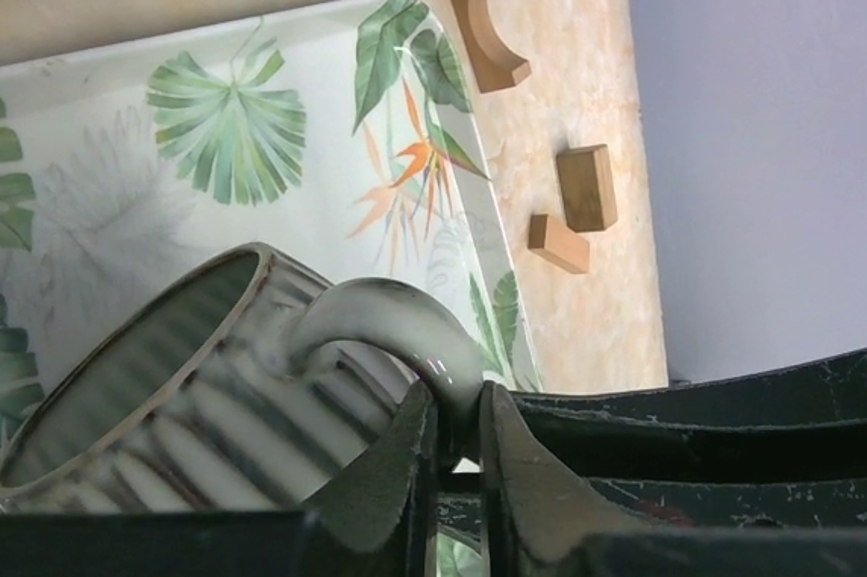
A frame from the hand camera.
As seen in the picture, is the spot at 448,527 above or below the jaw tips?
below

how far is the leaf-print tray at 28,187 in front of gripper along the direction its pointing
about 6.5 centimeters

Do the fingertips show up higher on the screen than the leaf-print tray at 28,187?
no

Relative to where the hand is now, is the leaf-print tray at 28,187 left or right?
left

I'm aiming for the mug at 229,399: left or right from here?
left

